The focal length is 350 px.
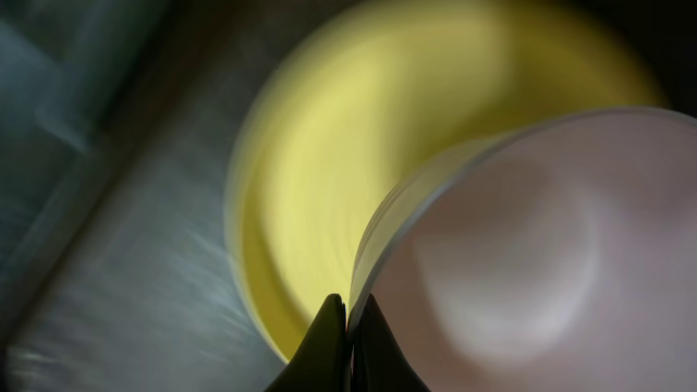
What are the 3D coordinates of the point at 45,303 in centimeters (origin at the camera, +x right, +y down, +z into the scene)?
(-14.9, 5.4, 17.4)

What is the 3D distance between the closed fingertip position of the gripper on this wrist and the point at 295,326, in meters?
0.08

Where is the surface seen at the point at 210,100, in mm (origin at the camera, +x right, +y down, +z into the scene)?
(-60, -42, 157)

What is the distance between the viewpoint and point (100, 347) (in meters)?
0.18

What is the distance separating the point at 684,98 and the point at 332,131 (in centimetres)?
15.6

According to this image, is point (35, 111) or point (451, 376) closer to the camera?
point (451, 376)

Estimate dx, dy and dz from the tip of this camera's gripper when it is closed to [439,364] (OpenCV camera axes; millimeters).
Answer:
(33, 25, 29)

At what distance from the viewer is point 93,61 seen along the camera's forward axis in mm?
154

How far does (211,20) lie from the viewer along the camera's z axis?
15.1 cm

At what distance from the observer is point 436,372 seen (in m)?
0.12

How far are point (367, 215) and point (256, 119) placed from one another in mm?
66

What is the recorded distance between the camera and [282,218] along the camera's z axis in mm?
162

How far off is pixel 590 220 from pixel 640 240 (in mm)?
15

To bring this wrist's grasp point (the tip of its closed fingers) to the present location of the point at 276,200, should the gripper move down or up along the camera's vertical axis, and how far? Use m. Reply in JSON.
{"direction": "up", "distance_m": 0.032}

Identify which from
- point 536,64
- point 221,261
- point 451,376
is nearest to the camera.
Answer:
point 451,376

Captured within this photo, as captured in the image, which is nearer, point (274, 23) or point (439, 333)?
point (439, 333)

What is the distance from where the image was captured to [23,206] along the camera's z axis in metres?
0.16

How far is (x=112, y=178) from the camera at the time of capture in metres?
0.16

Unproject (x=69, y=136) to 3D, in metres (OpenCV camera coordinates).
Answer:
(-0.126, -0.026, 0.159)

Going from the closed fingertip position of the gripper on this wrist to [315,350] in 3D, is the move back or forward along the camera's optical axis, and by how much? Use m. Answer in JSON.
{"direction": "back", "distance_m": 0.027}

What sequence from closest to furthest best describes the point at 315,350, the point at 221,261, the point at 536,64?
1. the point at 315,350
2. the point at 536,64
3. the point at 221,261

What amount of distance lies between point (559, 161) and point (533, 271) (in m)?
0.04

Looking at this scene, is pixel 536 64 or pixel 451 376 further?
pixel 536 64

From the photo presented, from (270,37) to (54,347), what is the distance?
188 mm

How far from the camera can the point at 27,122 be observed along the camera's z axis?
0.16 meters

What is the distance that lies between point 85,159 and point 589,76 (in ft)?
0.74

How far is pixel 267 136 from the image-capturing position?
15.7cm
